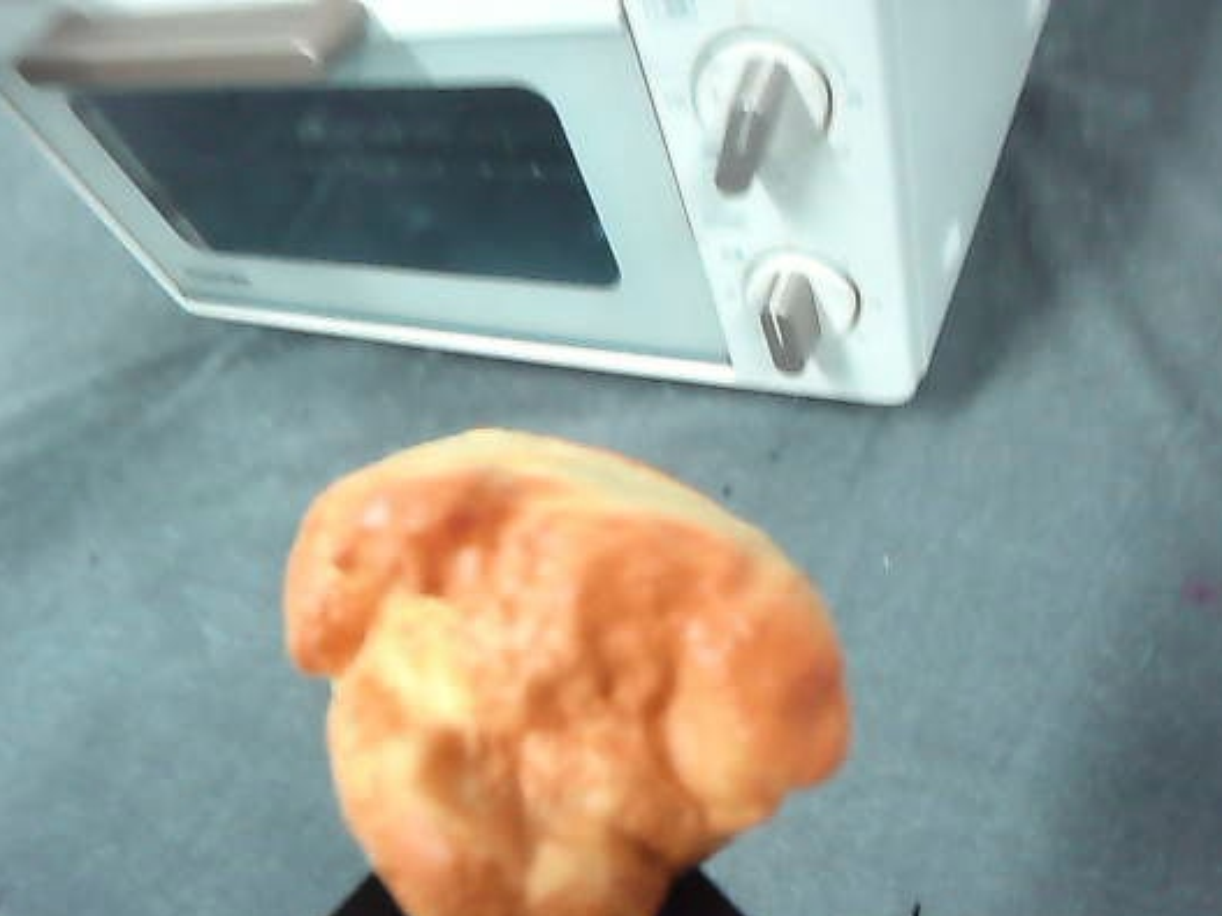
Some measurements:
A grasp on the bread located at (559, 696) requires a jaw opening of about 4 cm.
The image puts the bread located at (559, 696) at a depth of 8 cm.
